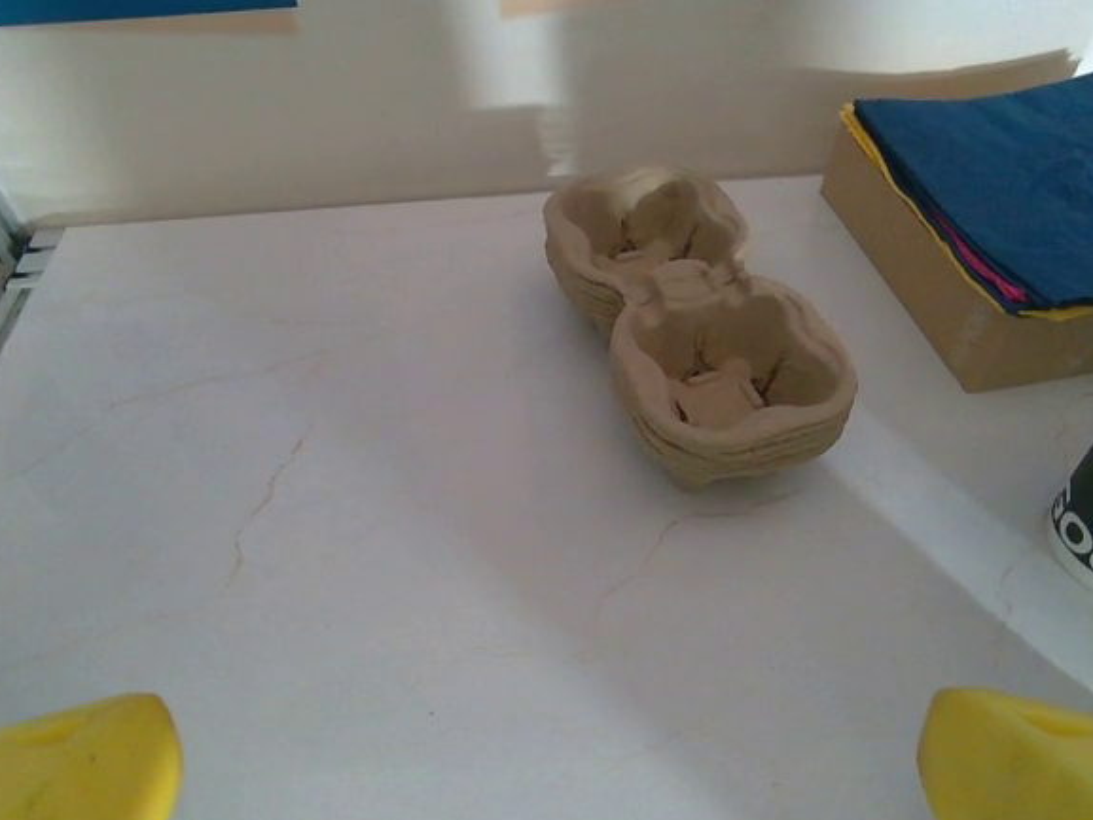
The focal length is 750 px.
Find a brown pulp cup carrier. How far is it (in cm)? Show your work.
Pixel: (618, 226)
Endpoints: (556, 274), (727, 199)
Size in pixels = sqrt((727 - 556)^2 + (274 - 199)^2) = 187 px
True size: about 11.0 cm
Depth = focal length * true size / size in pixels = 750 * 11.0 / 187 = 44.1 cm
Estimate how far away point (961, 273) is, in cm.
39.8
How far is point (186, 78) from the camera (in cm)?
50.0
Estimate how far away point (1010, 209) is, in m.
0.411
